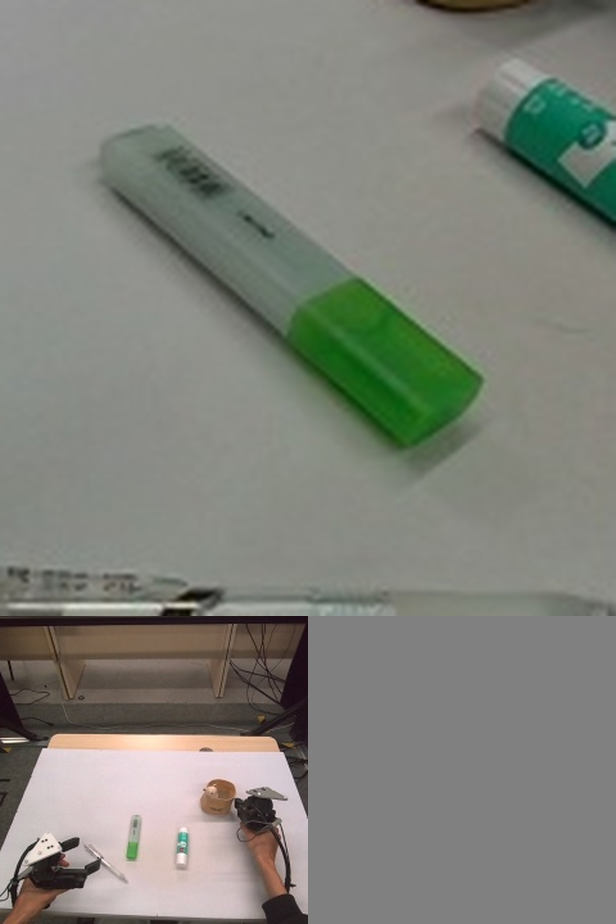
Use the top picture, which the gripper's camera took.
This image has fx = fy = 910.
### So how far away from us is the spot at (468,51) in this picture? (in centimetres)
36.6

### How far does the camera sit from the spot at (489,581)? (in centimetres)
18.4

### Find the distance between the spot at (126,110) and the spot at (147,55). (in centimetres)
3.7

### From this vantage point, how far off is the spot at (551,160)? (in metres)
0.293

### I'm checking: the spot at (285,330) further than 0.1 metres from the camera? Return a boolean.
True

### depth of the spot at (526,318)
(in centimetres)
24.9

